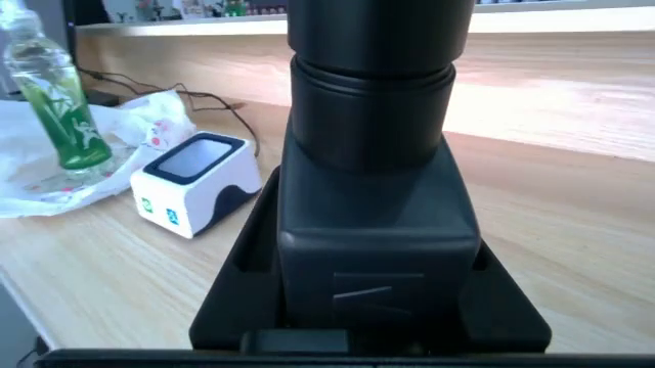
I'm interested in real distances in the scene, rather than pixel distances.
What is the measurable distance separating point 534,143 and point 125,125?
649mm

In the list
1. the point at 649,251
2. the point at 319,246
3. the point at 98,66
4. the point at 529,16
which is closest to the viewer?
the point at 319,246

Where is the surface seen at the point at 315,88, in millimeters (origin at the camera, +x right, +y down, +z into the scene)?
(-2, -19, 67)

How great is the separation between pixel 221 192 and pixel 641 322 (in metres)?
0.35

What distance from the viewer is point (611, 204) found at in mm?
326

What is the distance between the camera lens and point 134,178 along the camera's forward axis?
0.35 m

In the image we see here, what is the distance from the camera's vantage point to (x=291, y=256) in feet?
0.21

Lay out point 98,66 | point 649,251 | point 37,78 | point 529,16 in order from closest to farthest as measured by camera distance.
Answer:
point 649,251, point 529,16, point 37,78, point 98,66

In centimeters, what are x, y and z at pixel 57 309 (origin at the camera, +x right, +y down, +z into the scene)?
(-19.7, 9.2, 24.6)

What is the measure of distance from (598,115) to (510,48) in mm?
130

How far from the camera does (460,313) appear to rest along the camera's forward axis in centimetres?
7.1

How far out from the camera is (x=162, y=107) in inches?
22.81

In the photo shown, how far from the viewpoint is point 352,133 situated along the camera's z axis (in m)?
0.07

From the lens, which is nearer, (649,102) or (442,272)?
(442,272)

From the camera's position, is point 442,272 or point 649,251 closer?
point 442,272

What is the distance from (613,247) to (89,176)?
61.3 cm

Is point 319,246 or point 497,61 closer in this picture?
point 319,246

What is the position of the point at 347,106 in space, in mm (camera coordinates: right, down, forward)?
(5, -15, 65)

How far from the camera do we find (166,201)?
326 mm

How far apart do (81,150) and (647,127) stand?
2.370ft

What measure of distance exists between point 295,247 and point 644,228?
37.4 cm

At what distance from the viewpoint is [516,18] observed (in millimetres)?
348

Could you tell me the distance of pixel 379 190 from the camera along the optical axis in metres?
0.07
